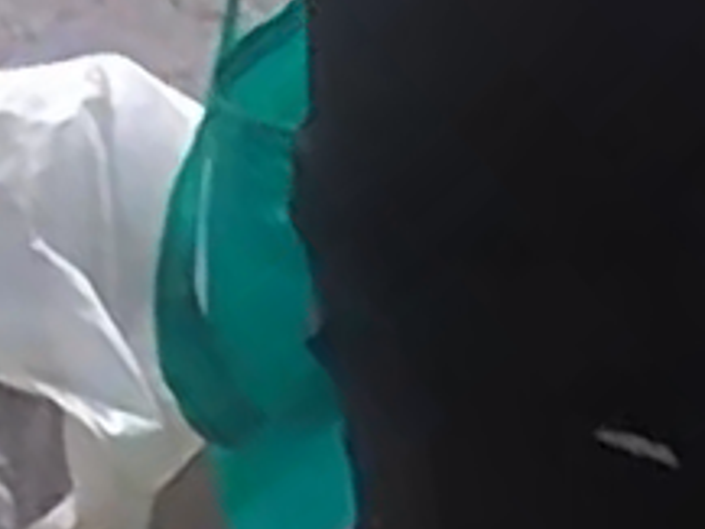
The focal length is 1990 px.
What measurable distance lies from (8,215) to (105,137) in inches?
3.30

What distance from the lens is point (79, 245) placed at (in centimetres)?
96.8

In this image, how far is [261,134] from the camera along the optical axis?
678 mm

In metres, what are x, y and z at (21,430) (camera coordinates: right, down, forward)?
(-0.170, 0.085, 1.020)

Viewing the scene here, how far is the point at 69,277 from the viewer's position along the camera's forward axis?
90.5cm

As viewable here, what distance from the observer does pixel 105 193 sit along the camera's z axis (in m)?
0.99

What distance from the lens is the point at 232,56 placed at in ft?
2.18

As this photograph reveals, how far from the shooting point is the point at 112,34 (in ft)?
4.67

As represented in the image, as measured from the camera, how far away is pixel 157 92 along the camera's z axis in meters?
1.06

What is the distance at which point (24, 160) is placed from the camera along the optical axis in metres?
0.96

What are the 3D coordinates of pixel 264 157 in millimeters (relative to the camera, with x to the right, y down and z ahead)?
(-30, -37, 684)

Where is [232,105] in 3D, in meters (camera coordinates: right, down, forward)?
(-0.041, -0.054, 0.670)

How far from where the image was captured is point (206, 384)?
72.1 centimetres

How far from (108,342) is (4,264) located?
0.07 m
